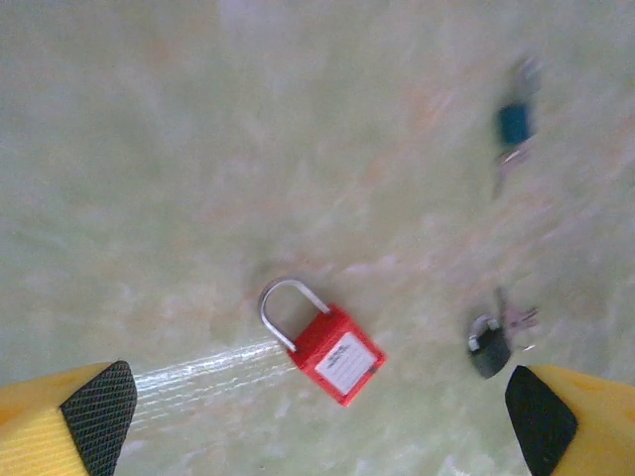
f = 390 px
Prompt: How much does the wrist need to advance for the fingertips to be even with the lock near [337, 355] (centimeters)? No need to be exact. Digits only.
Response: 9

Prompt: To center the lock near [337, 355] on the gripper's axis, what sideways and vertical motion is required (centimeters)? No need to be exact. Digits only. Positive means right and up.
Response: [1, -9]

